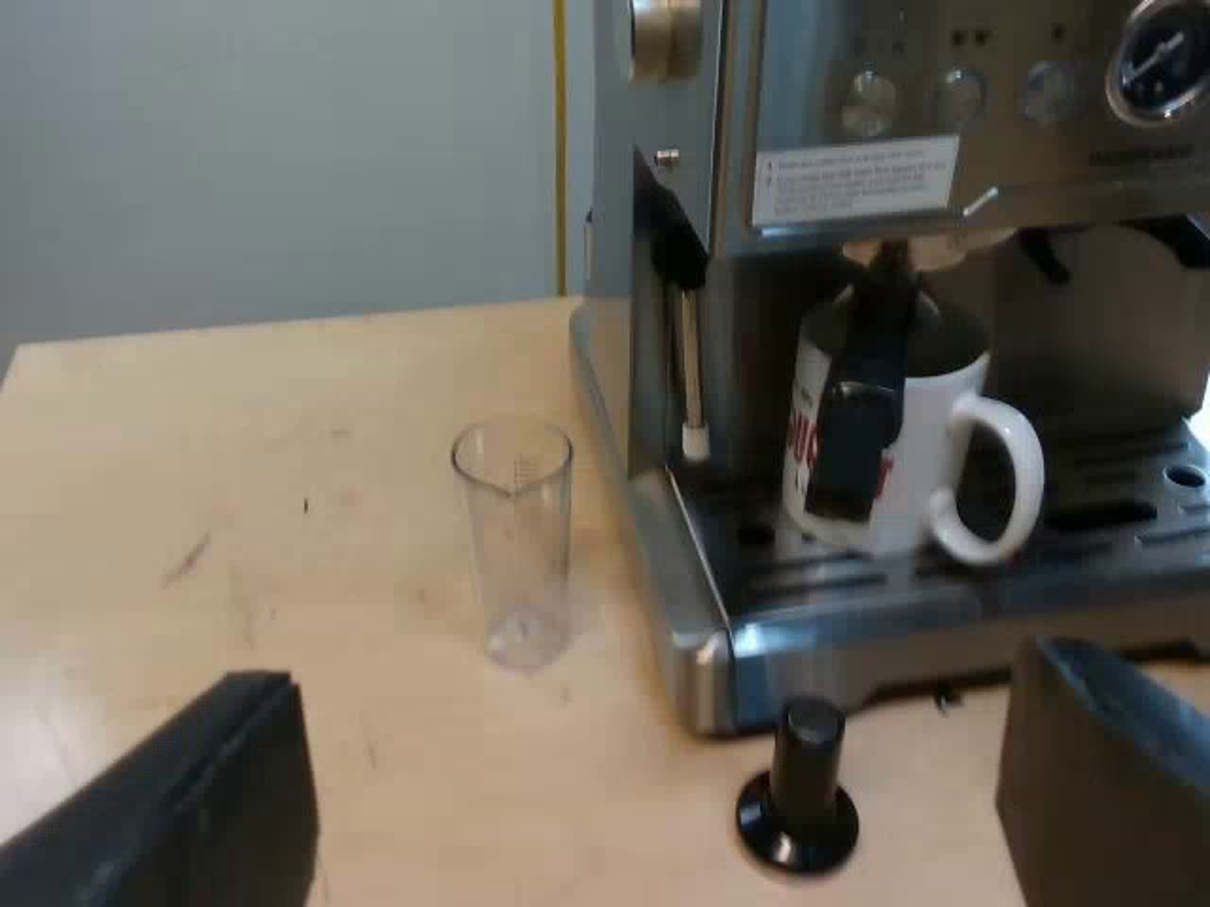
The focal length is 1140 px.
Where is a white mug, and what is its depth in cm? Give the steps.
Location: (914, 511)
Edges: (906, 550), (930, 302)
Size in the image = √((930 - 906)² + (550 - 302)²) = 249 px
Actual size ≈ 11.0 cm
Distance = focal length × actual size / size in the image = 1140 × 11.0 / 249 = 50.4 cm
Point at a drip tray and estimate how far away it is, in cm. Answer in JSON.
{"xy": [846, 628], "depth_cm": 48.4}
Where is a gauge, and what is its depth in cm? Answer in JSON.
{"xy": [1161, 61], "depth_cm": 37.6}
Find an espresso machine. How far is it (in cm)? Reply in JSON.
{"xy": [776, 133], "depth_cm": 35.9}
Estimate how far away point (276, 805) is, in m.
0.108
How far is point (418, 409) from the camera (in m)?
0.698
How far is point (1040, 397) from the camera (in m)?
0.588
